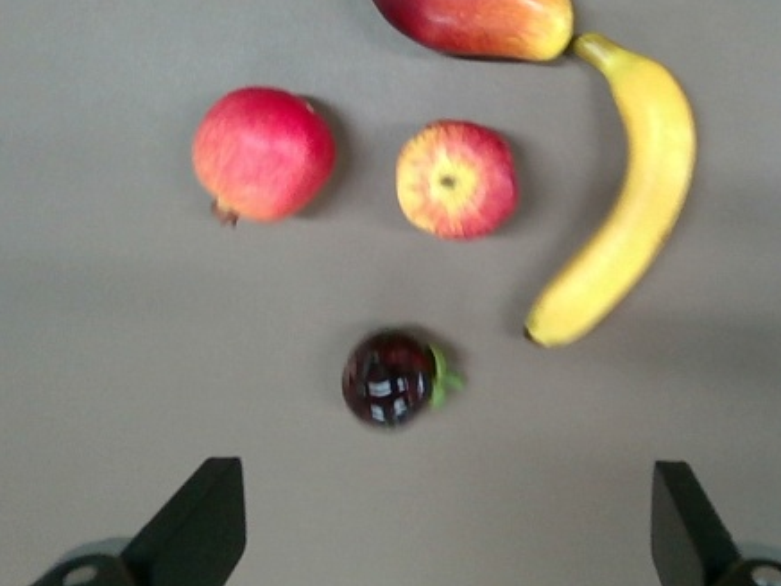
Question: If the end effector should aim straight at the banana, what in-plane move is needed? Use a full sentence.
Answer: The gripper is lined up with the banana once it moves 9.6 cm right and 6.5 cm up.

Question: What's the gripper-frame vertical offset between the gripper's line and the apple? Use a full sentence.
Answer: In the eye-in-hand camera, the up/down gap between the gripper's aim and the apple is 7.4 cm up.

